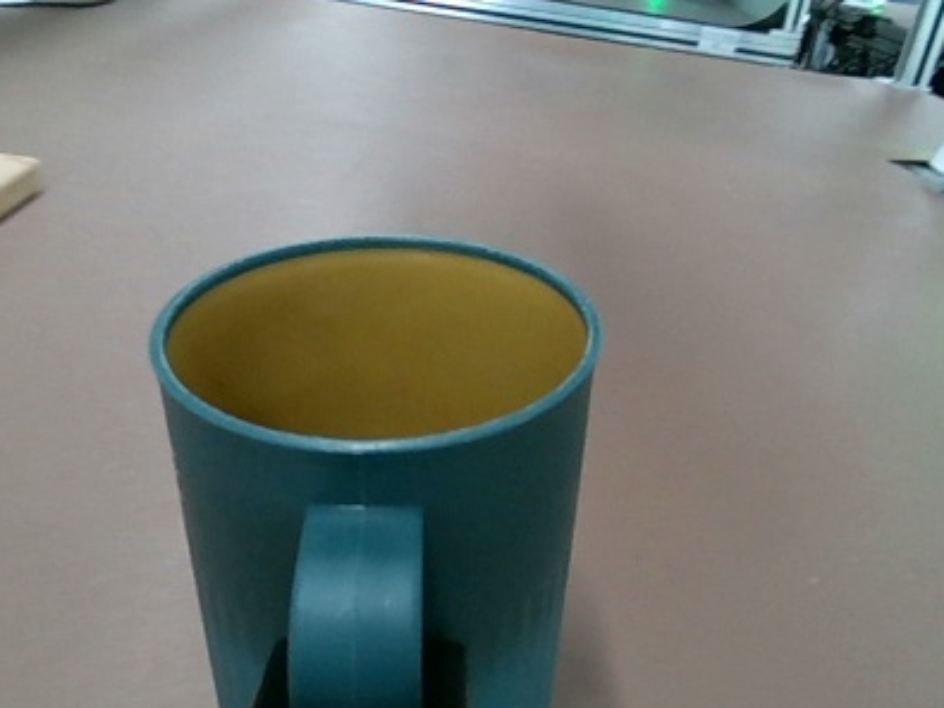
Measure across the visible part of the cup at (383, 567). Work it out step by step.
True size ≈ 6.3 cm
Edge pixels: (201, 602), (572, 532)
Size in pixels = √((572 − 201)² + (602 − 532)²) = 378 px
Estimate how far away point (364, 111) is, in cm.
77.0
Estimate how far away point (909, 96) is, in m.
1.28
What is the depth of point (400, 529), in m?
0.13
